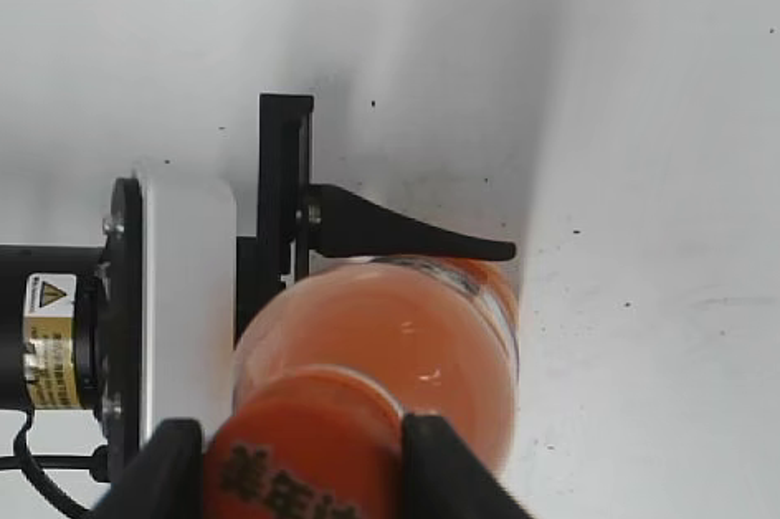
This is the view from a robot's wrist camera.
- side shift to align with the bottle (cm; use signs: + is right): 1.3
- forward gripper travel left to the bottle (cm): 3.6
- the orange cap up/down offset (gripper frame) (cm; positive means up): 0.7
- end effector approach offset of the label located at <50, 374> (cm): 12.6
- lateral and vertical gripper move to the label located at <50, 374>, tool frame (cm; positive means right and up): -7.7, -5.1
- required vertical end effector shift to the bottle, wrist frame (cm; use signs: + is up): 0.5
